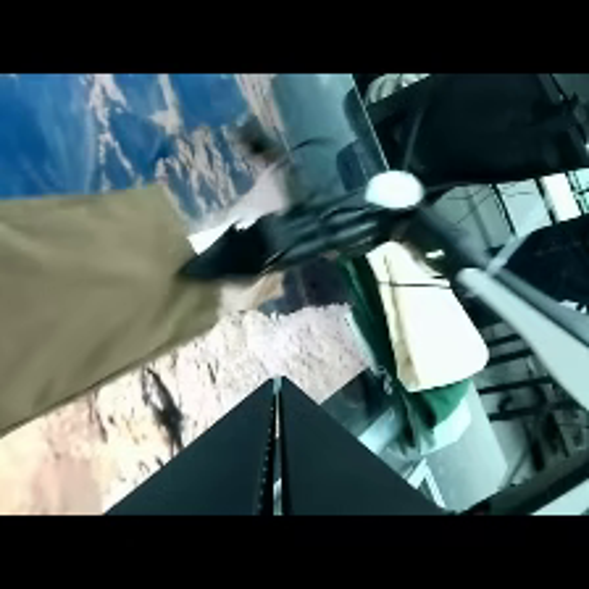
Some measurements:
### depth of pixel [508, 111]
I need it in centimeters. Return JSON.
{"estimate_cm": 169.6}

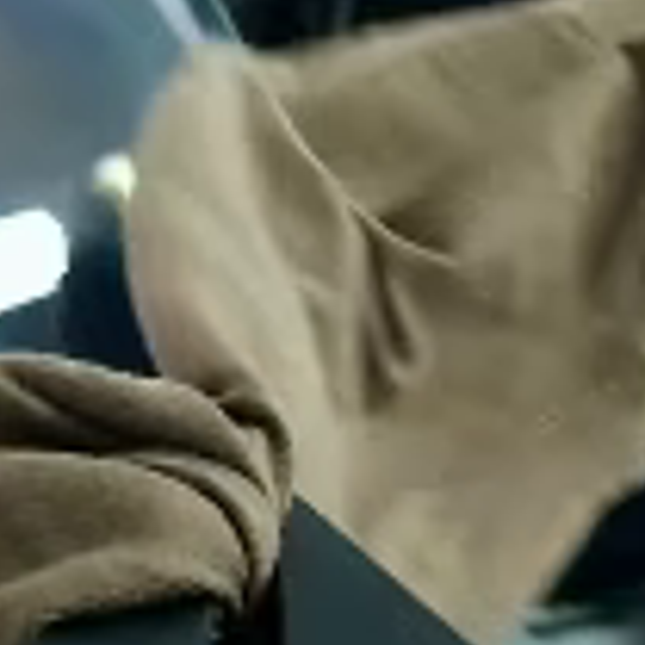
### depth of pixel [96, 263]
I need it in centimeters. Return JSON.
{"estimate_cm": 96.1}

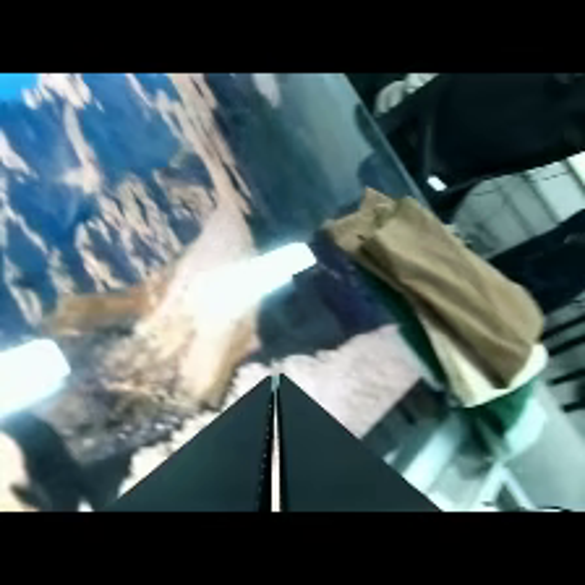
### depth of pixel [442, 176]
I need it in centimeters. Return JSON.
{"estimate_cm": 186.0}

